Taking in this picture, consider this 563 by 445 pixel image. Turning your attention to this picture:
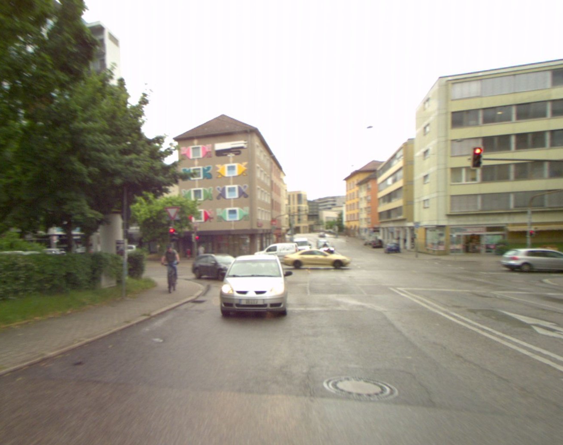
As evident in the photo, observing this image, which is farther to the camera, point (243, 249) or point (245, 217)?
point (243, 249)

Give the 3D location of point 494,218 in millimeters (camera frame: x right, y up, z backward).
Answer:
(21392, 102, -48654)

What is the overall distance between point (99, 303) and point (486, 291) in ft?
48.4

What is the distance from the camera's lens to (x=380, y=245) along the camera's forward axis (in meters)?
77.4

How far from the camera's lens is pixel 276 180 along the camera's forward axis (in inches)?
2867

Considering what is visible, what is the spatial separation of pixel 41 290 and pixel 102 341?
4918 millimetres

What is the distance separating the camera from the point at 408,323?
9.85m

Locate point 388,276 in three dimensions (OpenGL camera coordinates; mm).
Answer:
(5600, -3116, -23956)

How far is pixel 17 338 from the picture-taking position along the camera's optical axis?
6.54 metres

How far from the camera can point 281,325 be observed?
9.18 meters

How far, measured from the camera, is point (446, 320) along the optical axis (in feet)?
34.5

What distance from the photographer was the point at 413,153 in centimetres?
6508

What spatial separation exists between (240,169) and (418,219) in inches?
1005

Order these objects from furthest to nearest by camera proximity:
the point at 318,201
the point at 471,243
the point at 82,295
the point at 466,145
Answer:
the point at 318,201 → the point at 471,243 → the point at 466,145 → the point at 82,295

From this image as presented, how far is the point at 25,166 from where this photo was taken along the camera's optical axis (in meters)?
9.21

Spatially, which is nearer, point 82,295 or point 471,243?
point 82,295

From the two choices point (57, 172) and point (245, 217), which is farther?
point (245, 217)

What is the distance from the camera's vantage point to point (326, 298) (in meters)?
14.2

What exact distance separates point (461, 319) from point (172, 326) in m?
6.88

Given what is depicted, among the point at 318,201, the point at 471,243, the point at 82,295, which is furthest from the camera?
the point at 318,201

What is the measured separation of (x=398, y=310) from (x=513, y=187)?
137 feet

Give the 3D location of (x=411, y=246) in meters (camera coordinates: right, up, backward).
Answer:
(18.31, -3.91, -65.48)

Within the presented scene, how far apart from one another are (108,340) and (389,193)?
7631 cm
